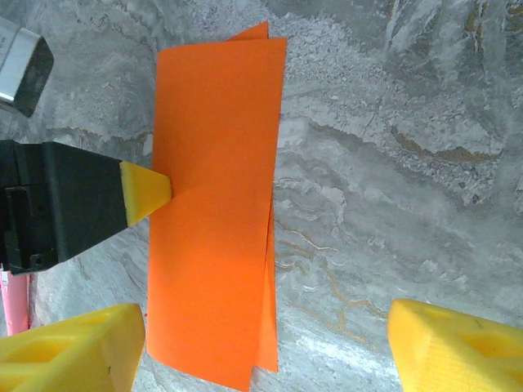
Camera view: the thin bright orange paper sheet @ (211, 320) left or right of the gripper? left
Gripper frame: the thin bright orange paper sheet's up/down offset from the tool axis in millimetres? down by 82 millimetres
